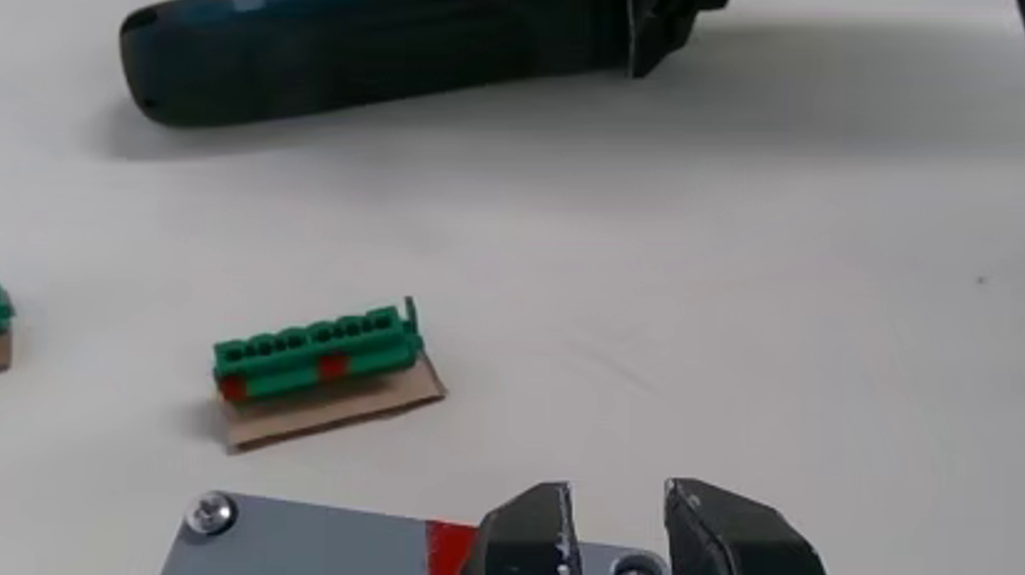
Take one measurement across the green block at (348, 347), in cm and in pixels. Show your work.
Real span ≈ 4.8 cm
Edges: (216, 377), (420, 331)
Apparent span = √((420 − 216)² + (377 − 331)²) = 209 px
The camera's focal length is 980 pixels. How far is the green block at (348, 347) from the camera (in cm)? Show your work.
Distance from the camera = focal length × real span ÷ apparent span = 980 × 4.8 ÷ 209 = 22.5 cm
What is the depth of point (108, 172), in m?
0.292
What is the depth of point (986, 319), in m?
0.265
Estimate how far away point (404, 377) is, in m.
0.236
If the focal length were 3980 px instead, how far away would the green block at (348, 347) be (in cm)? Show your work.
Distance from the camera = focal length × real span ÷ apparent span = 3980 × 4.8 ÷ 209 = 91.4 cm
